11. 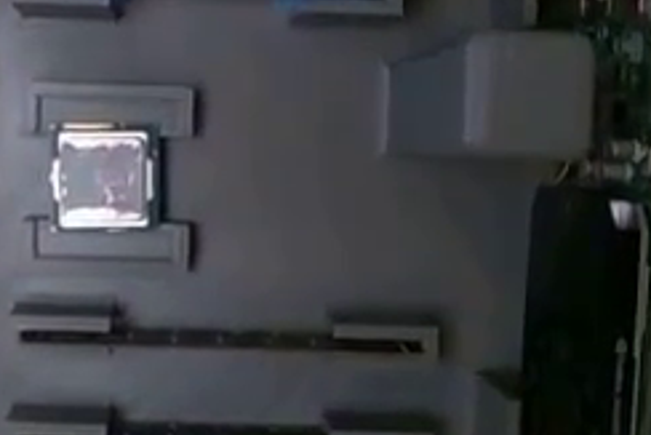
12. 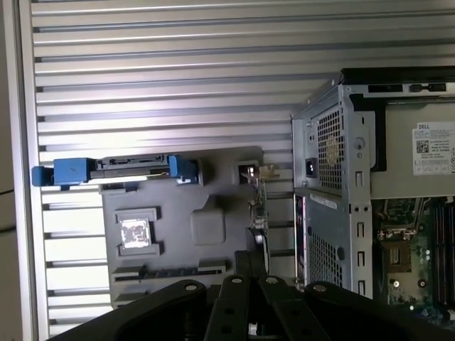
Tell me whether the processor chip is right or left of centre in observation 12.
left
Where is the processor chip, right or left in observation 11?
left
